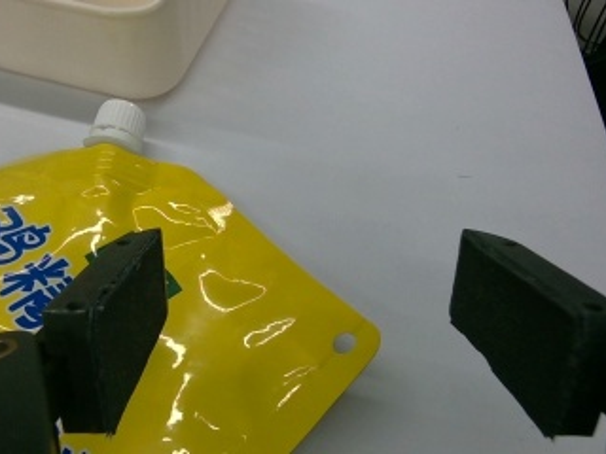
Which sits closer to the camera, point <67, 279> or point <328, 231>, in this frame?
Point <67, 279>, by the look of it.

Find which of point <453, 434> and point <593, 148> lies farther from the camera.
It's point <593, 148>.

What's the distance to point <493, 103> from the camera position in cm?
Depth: 23.0 centimetres.

